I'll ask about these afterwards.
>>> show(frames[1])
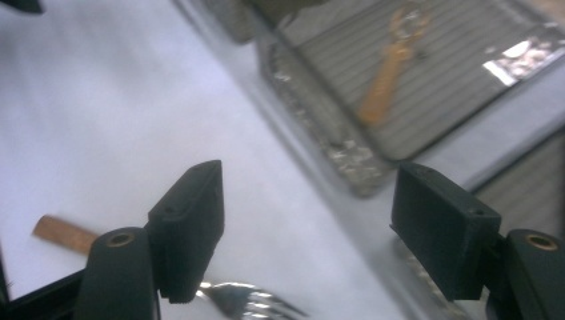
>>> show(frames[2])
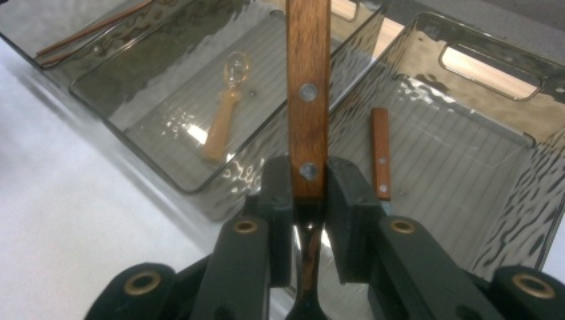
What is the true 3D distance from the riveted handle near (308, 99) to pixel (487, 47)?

~25.3 cm.

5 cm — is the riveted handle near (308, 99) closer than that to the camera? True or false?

False.

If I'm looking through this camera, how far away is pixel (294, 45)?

~8.4 cm.

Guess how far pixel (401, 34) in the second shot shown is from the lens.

~25.1 cm.

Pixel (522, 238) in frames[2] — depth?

~19.0 cm.

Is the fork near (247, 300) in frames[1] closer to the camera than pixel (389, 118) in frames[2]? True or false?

True.

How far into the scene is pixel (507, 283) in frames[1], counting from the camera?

~6.1 cm.

